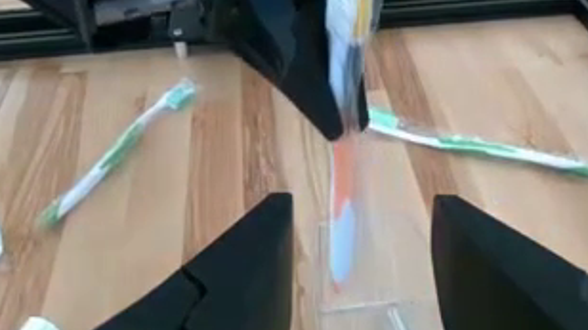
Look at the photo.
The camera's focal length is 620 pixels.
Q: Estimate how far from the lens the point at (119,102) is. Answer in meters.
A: 0.566
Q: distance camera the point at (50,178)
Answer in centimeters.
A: 49.5
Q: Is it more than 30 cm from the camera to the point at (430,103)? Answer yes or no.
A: Yes
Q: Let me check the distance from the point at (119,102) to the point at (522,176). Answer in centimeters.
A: 35.3
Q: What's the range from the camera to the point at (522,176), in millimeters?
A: 474
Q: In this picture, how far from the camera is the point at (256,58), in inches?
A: 11.2
